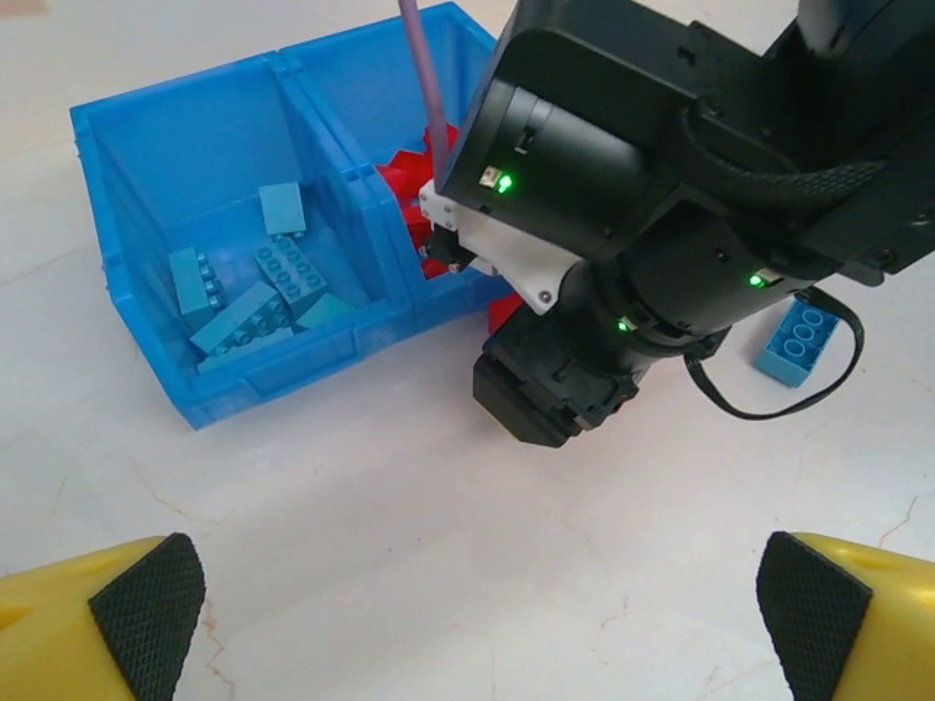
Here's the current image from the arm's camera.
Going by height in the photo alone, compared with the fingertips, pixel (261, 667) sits lower.
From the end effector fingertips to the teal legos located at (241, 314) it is 335 millimetres.
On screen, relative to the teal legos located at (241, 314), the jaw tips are lower.
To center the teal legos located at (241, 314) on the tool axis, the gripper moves 156 millimetres left and 74 millimetres down.
